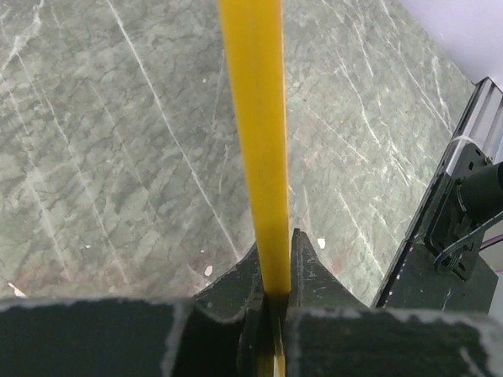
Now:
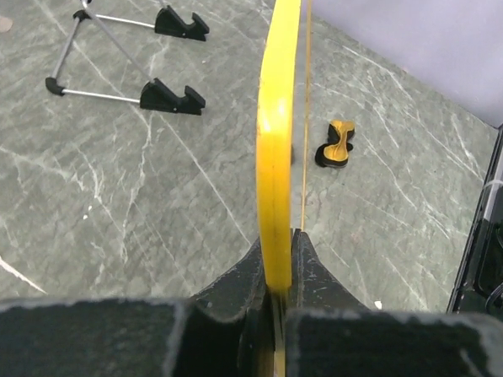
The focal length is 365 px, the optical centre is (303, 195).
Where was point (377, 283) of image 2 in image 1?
[324, 219]
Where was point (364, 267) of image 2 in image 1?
[312, 198]
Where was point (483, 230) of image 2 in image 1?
[443, 184]
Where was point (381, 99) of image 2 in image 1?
[363, 18]
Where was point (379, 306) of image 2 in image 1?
[322, 247]
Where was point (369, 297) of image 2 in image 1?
[312, 232]
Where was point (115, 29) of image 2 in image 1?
out of view
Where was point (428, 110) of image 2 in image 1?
[410, 45]
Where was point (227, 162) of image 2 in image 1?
[165, 38]
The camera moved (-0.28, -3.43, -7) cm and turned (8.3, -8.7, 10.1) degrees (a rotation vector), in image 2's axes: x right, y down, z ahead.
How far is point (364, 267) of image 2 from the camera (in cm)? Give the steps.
Same point in image 1: (312, 198)
Lens distortion: small
Corrected for the turn = (312, 198) rotated by (-8.3, 8.7, -10.1) degrees = (373, 245)
Shift in y = 245 − 267 = -22 px
Pixels from centre = 245 − 195 = 50 px
Depth = (focal length × move down − pixels from centre × move ahead) ÷ shift = (365 × (-3.43) − 50 × (-7)) ÷ (-22) = (-1251.95 − (-350)) ÷ (-22) = -901.95 ÷ (-22) = 41.0 cm
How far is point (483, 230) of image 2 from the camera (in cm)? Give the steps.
Same point in image 1: (443, 184)
Lens distortion: small
Corrected for the turn = (443, 184) rotated by (-8.3, 8.7, -10.1) degrees = (511, 207)
Shift in x = 511 − 483 = 28 px
Pixels from centre = 511 − 303 = 208 px
Depth = (focal length × move right − pixels from centre × move ahead) ÷ shift = (365 × (-0.28) − 208 × (-7)) ÷ 28 = (-102.2 − (-1456)) ÷ 28 = 1353.8 ÷ 28 = 48.4 cm
